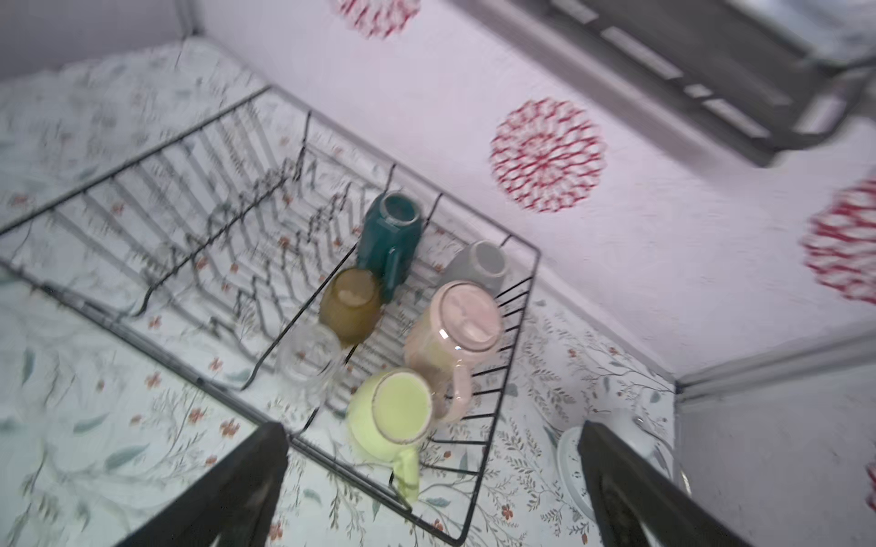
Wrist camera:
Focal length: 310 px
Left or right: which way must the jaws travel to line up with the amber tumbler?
left
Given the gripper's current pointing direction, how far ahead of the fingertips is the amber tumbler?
226 mm
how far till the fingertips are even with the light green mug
135 mm
